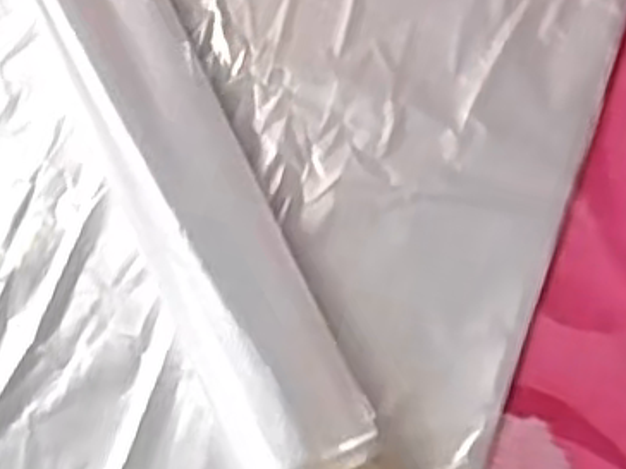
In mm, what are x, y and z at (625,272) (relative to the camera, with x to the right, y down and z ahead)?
(104, 12, 365)

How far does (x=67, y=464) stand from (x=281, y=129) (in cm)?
13.5

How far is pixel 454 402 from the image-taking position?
351 mm

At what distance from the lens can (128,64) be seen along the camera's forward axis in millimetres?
347

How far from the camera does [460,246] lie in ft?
1.193

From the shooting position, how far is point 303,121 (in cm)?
37.5

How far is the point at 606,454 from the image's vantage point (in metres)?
0.351

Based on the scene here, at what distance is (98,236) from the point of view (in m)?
0.362

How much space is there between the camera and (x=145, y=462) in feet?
1.126

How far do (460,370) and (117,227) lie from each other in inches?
4.92

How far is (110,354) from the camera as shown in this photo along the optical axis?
35.0 centimetres

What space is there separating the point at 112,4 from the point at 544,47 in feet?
0.519

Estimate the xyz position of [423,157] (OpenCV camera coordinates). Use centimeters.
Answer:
(3.9, -2.8, 37.3)

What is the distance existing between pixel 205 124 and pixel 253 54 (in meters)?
0.046

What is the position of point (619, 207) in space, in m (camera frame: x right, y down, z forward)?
(0.105, -0.011, 0.370)

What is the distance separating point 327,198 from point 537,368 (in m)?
0.089

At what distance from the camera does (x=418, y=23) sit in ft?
1.273
